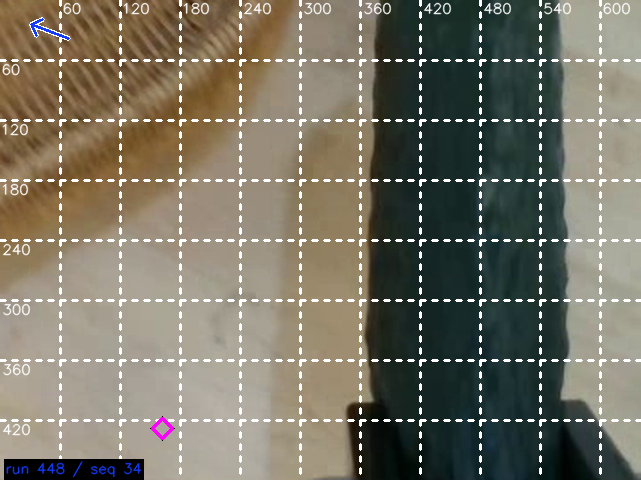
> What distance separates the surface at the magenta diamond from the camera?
The distance between the lens and the surface at the magenta diamond is 354 millimetres.
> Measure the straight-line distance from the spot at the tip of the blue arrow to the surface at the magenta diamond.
Between the spot at the tip of the blue arrow and the surface at the magenta diamond, the distance is 169 millimetres.
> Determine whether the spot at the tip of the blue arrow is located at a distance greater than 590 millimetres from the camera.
No
